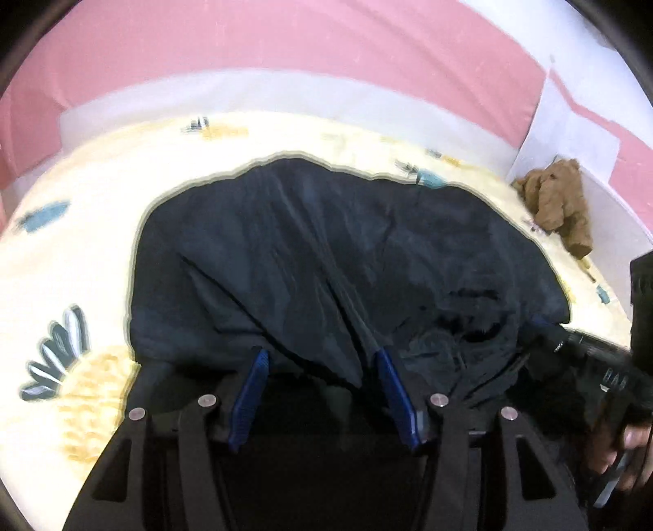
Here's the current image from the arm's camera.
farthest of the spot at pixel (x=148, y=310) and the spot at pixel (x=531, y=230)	the spot at pixel (x=531, y=230)
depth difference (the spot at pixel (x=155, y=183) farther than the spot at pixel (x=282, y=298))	157 mm
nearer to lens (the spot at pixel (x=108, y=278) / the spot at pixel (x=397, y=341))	the spot at pixel (x=397, y=341)
